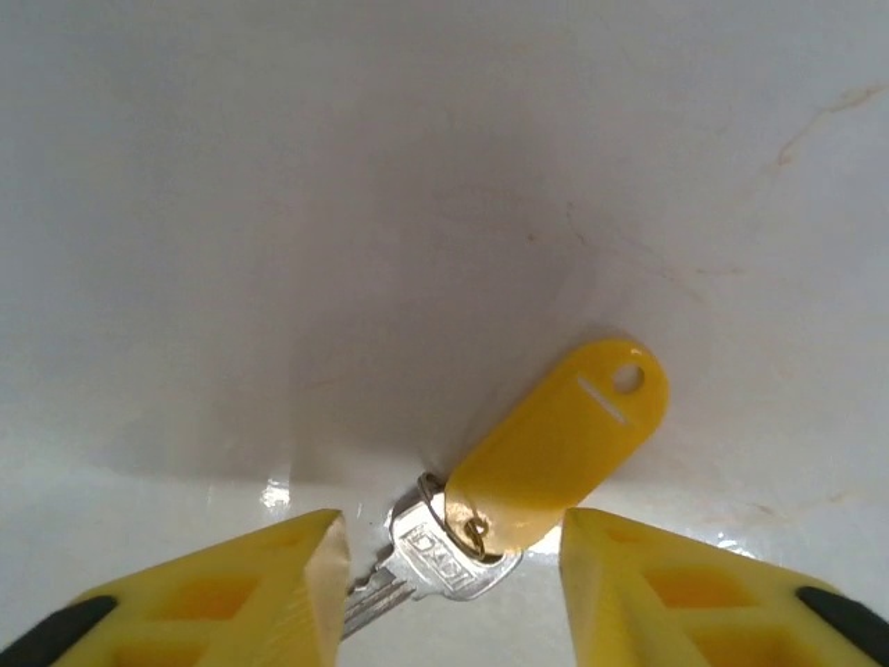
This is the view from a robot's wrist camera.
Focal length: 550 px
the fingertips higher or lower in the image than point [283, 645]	Higher
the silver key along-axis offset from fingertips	8 millimeters
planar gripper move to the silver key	Left: 6 millimeters, then down: 16 millimeters
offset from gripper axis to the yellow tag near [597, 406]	Right: 25 millimeters, then up: 19 millimeters
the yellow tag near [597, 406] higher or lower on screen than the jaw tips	Higher
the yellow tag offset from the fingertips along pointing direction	12 millimeters
